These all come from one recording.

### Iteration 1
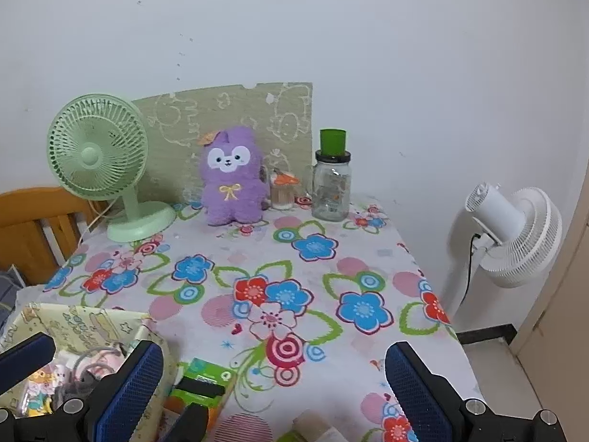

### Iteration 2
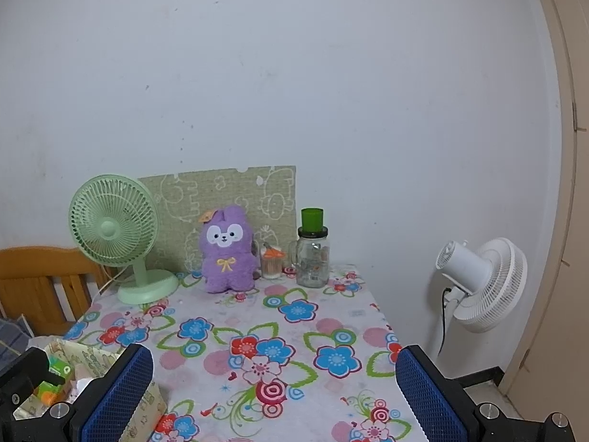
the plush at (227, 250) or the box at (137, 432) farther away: The plush
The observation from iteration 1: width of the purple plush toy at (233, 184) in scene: 12.9 cm
